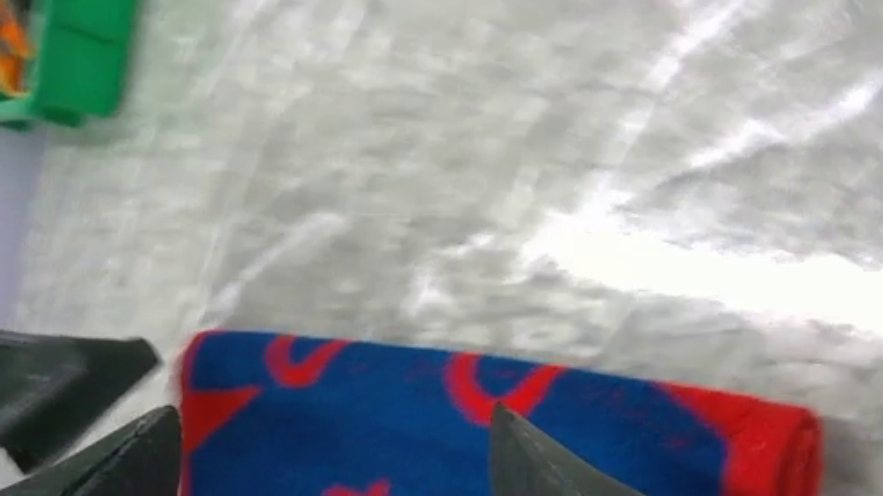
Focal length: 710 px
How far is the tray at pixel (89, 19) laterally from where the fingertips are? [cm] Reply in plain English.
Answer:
Measured left/right from the fingertips, the tray at pixel (89, 19) sits 17.6 cm left.
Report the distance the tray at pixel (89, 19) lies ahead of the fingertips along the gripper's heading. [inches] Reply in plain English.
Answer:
Along the gripper's pointing direction, the tray at pixel (89, 19) lies ahead of the fingertips by 15.2 in.
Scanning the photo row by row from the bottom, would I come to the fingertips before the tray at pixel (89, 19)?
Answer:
Yes.
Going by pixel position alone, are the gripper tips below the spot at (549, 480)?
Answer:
No.
